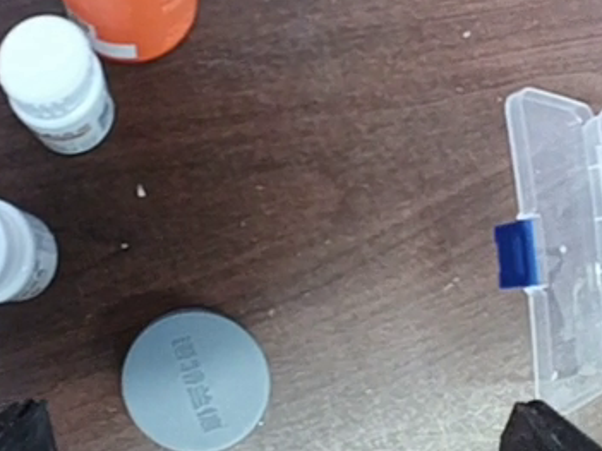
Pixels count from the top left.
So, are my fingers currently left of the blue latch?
Yes
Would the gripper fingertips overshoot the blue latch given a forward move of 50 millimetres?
No
